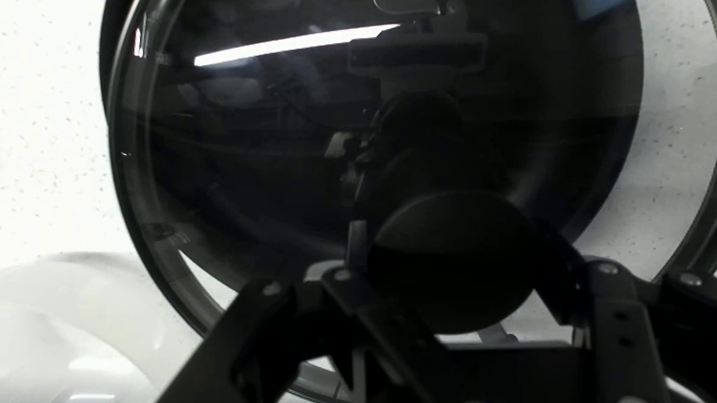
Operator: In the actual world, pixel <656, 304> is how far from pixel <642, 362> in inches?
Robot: 1.7 in.
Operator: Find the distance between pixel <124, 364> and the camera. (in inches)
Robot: 17.0 in.
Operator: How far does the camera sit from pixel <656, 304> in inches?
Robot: 4.4 in.
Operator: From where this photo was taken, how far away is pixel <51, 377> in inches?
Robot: 16.2 in.
